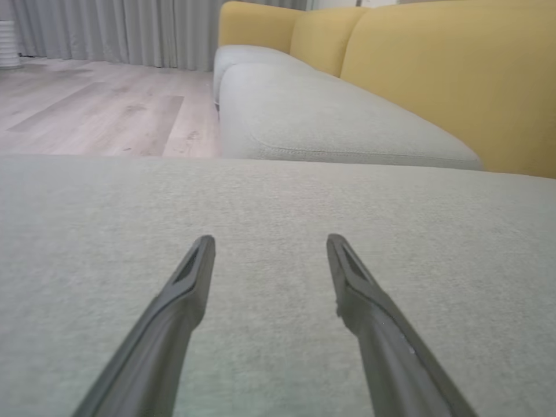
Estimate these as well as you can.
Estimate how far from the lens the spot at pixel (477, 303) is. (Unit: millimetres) 176mm.
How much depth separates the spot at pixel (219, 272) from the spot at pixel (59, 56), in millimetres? Estimated 2731mm.
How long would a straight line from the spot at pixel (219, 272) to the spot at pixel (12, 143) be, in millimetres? Close to 1465mm.
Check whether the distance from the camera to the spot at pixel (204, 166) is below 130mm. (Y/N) N.
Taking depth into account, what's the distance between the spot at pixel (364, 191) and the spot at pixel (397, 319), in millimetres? Close to 236mm.
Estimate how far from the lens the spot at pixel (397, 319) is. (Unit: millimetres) 69mm.
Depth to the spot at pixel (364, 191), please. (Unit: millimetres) It's about 293mm away.
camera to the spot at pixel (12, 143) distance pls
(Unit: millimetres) The camera is 1120mm from the spot at pixel (12, 143).
